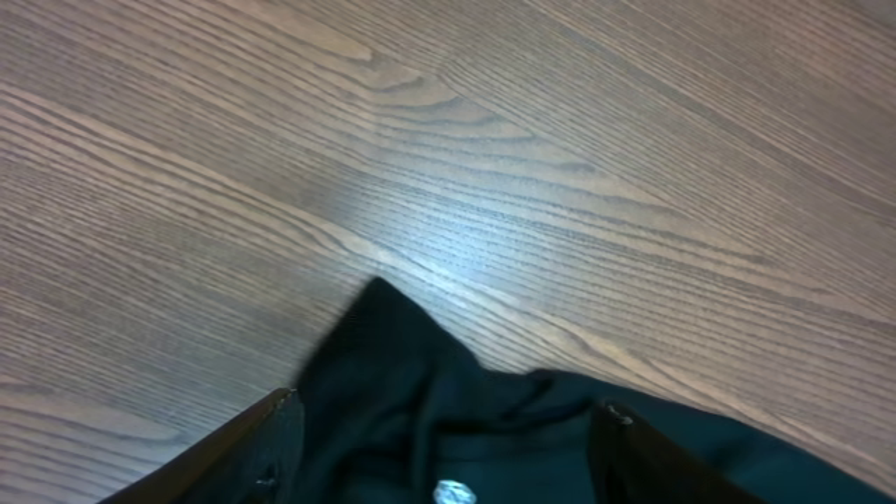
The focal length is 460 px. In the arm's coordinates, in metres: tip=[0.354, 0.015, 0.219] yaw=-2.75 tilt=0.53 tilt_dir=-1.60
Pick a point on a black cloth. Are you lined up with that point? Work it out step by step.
Black cloth: pixel (422, 420)
Going straight down, the gripper lands at: (370, 309)
Offset right in the picture ≈ 0.035 m
Offset up in the picture ≈ -0.077 m
Picture right, in the arm's axes = (cos(yaw), sin(yaw)) = (cos(-2.75), sin(-2.75)) = (-0.924, -0.382)
Picture up, in the arm's axes = (-sin(yaw), cos(yaw)) = (0.382, -0.924)
Move = offset right * picture right + offset up * picture up = 0.035 * (-0.924, -0.382) + (-0.077) * (0.382, -0.924) = (-0.062, 0.058) m
New position = tip + move = (0.354, 0.015) + (-0.062, 0.058) = (0.292, 0.073) m
Distance to move = sqrt((-0.062)^2 + 0.058^2) = 0.085 m
Lined up (within 0.02 m)? 0.085 >= 0.02, so no
